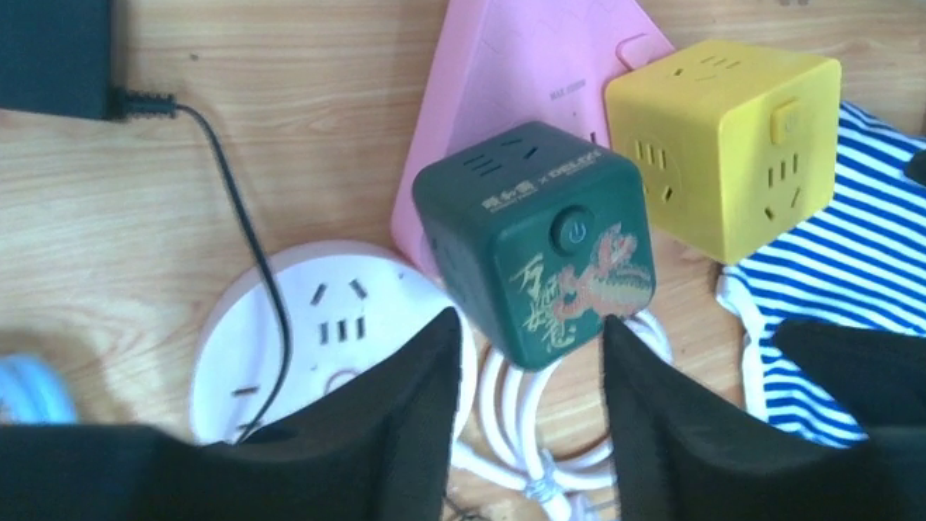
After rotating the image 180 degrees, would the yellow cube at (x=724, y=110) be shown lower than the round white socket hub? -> Yes
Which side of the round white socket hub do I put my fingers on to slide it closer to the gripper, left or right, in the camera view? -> Left
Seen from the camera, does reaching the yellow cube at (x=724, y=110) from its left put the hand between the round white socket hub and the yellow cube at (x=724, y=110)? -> Yes
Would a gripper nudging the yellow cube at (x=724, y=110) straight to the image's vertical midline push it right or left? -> Left
